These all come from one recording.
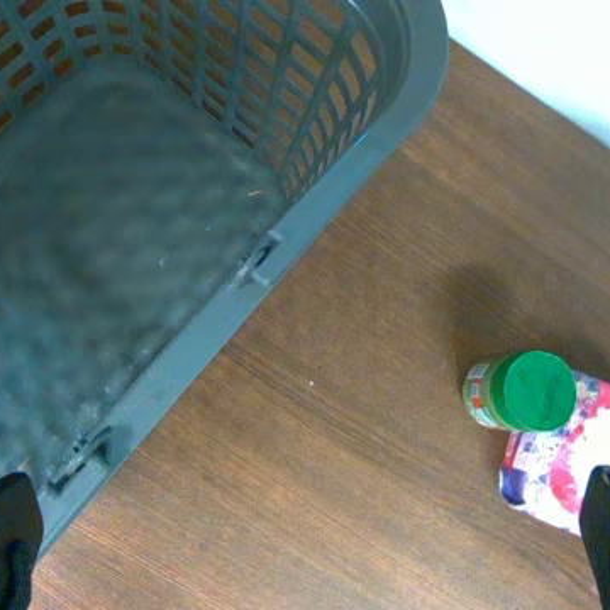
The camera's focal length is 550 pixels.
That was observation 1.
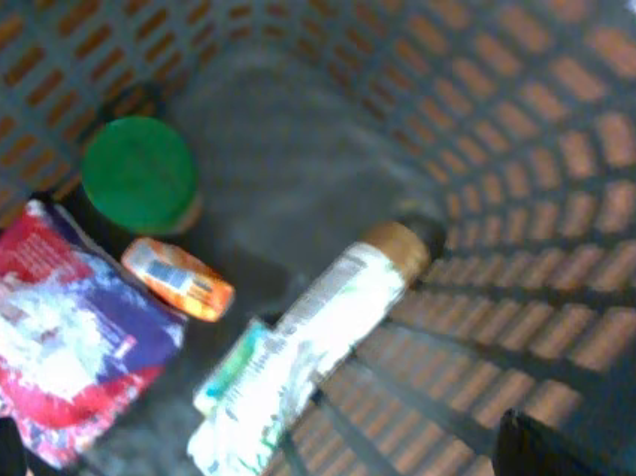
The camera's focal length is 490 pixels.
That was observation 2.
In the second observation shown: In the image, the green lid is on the left.
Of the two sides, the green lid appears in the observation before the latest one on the right.
